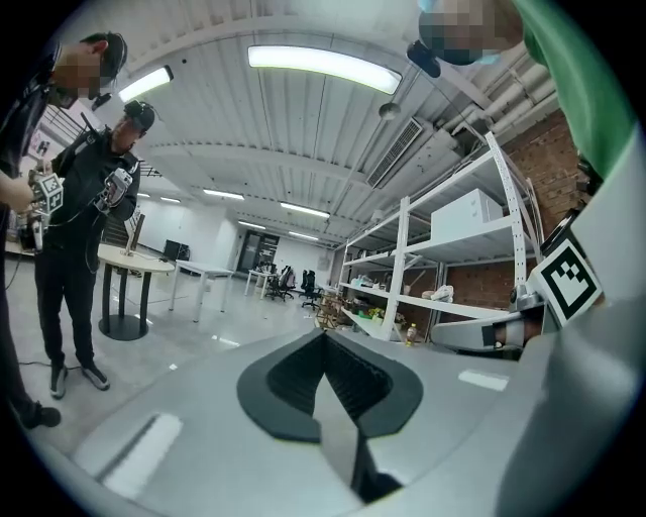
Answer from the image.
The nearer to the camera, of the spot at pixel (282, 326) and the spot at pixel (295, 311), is the spot at pixel (282, 326).
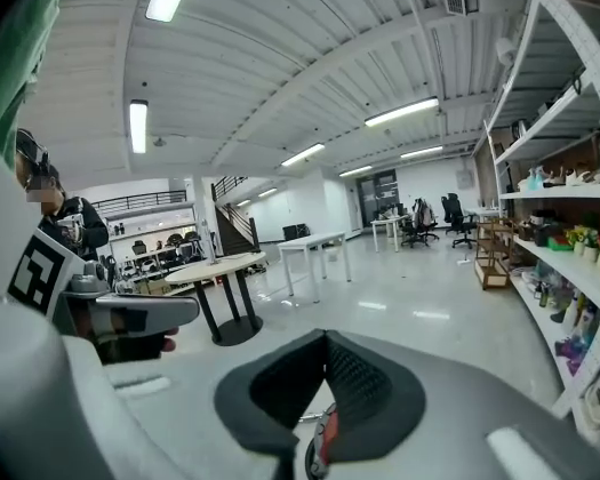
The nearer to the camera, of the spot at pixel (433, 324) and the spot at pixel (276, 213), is the spot at pixel (433, 324).
